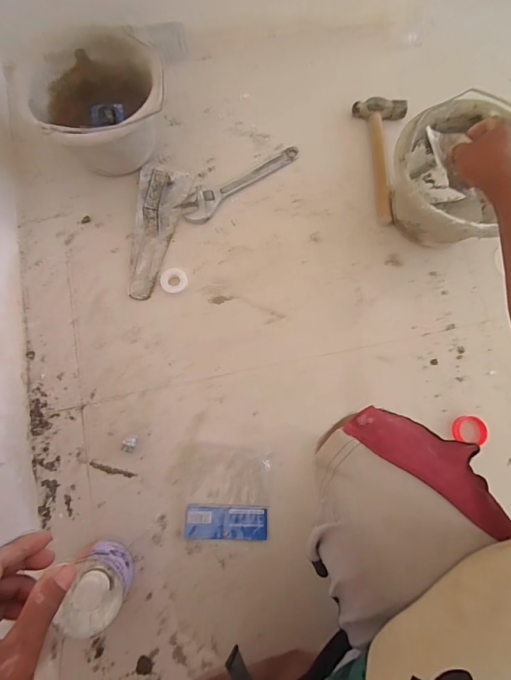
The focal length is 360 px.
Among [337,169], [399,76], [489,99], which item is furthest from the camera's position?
[399,76]

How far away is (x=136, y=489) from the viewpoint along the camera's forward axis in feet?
2.072

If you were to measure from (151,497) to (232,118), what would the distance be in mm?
805

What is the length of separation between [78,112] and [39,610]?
2.870ft

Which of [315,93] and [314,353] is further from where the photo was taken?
[315,93]

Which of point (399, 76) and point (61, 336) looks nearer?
point (61, 336)

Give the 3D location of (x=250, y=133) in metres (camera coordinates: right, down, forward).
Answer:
(-0.011, -0.460, 0.810)

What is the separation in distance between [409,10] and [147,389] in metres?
1.014

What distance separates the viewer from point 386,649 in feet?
0.781

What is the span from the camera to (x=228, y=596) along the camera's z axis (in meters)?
0.595

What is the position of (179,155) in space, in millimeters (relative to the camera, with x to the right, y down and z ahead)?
(-166, -403, 794)

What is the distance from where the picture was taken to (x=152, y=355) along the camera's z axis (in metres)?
0.685

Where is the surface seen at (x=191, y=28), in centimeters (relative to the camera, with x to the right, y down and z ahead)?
(-14.8, -72.2, 84.4)

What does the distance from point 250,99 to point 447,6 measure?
1.557 feet

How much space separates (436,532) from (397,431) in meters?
0.068

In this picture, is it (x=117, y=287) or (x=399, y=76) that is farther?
(x=399, y=76)

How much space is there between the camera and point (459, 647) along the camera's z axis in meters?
0.199

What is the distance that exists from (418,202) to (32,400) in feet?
2.473

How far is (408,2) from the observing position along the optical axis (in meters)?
0.821

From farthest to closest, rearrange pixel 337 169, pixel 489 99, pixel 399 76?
pixel 399 76, pixel 337 169, pixel 489 99

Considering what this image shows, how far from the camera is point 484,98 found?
0.630m

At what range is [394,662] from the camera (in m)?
0.229

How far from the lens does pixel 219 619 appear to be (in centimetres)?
58.8
